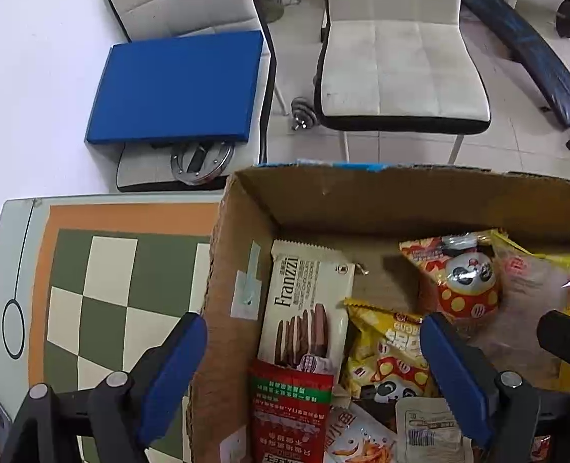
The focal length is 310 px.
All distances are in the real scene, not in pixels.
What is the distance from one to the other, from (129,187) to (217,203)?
21.34 inches

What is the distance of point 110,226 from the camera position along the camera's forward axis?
31.6 centimetres

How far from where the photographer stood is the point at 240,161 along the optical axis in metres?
0.641

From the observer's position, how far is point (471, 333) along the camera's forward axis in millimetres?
176

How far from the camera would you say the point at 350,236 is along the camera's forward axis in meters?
0.241

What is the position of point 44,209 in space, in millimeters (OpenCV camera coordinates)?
(-365, -30, 363)

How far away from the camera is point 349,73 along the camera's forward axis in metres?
0.665

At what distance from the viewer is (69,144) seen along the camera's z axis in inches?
22.82

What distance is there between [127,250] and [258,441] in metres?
0.227

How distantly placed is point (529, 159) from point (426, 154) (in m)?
0.449

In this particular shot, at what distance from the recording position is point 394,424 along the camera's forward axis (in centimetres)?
17.5

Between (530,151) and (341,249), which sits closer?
(341,249)

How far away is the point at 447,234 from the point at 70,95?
0.784 meters

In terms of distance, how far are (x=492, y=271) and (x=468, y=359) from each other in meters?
0.127

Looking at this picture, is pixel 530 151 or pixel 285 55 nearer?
pixel 530 151

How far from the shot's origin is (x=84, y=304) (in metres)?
0.298

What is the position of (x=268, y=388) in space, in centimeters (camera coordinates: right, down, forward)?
(-1.3, 10.5, 18.9)

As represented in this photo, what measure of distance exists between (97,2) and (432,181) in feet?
2.869

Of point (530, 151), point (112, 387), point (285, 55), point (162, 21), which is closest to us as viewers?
point (112, 387)

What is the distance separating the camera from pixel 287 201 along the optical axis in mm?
197

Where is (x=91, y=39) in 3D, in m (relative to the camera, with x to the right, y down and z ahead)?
(-0.498, -0.472, 0.552)

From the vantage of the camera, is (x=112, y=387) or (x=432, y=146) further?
(x=432, y=146)

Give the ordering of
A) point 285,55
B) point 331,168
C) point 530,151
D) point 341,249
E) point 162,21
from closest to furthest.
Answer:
point 331,168
point 341,249
point 162,21
point 530,151
point 285,55
